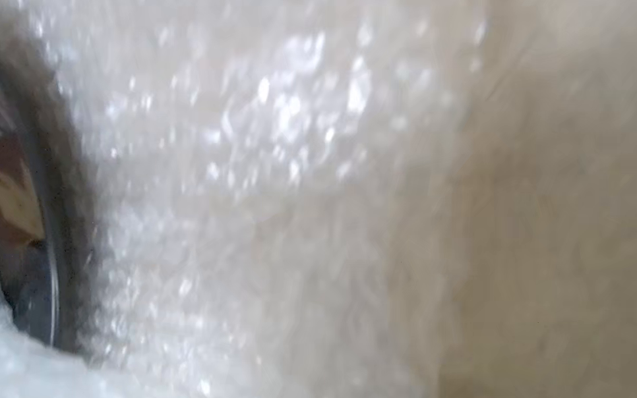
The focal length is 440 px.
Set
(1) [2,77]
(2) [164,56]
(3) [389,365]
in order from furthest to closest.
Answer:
(1) [2,77] > (2) [164,56] > (3) [389,365]

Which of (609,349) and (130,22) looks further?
(130,22)

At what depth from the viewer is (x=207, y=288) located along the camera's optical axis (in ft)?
0.402

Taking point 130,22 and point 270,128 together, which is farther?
point 130,22

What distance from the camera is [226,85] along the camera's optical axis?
0.113 metres

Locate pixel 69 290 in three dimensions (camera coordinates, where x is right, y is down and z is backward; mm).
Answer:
(-94, 32, -160)

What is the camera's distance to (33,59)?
0.159 meters

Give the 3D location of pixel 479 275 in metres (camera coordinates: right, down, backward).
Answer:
(0.032, 0.015, -0.089)

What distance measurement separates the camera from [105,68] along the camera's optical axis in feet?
0.454

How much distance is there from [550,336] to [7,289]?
20.5 centimetres

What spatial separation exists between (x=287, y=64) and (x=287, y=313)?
0.055 m

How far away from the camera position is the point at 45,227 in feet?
0.471

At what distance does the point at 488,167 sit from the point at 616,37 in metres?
0.025

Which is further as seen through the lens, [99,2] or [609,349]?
[99,2]

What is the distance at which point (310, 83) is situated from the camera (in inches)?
4.00

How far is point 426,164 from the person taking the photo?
0.091 metres

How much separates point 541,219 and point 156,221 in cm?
10.1

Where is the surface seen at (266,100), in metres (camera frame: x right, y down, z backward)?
(-0.012, -0.020, -0.107)

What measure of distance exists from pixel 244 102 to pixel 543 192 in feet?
0.222

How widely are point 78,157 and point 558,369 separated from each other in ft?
0.491

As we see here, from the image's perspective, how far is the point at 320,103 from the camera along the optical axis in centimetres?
10.1

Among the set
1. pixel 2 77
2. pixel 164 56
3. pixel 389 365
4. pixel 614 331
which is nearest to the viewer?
pixel 614 331

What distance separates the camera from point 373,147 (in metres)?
0.096
